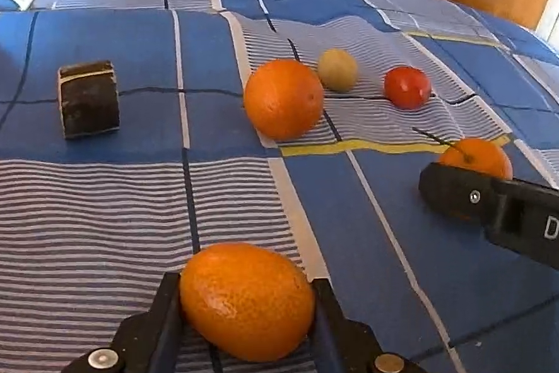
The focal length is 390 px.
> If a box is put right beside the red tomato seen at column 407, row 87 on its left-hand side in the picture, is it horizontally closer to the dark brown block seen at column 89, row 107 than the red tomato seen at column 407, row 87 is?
yes
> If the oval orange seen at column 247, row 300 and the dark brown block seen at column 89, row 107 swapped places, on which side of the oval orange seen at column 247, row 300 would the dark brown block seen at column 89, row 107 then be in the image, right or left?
right
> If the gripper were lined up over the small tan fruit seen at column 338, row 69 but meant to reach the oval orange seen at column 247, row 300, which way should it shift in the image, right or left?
left
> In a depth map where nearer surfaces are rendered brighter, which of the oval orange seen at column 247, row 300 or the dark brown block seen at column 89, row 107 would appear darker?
the dark brown block
